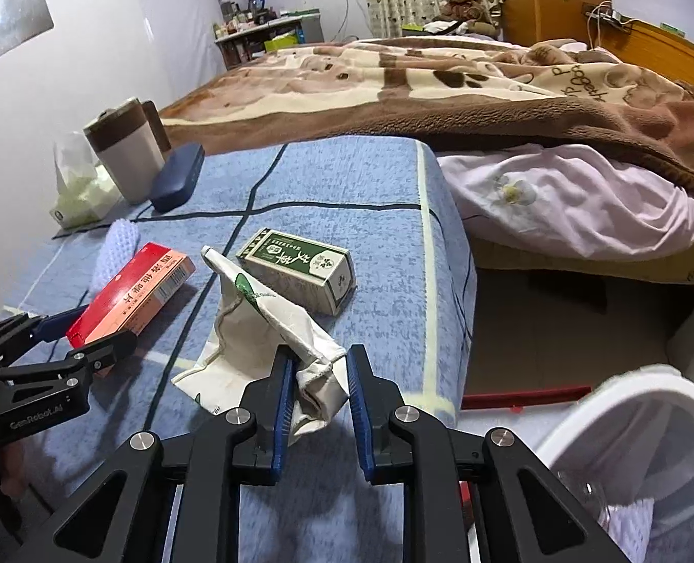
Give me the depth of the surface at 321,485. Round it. The camera is 5 in from the surface at 321,485.
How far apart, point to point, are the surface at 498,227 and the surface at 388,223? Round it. I get 10 in.
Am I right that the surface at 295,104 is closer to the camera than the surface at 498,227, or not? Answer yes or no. no
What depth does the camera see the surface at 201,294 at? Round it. That's 9 in.
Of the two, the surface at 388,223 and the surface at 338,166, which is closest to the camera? The surface at 388,223, it seems.
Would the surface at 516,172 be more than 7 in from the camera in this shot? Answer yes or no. yes
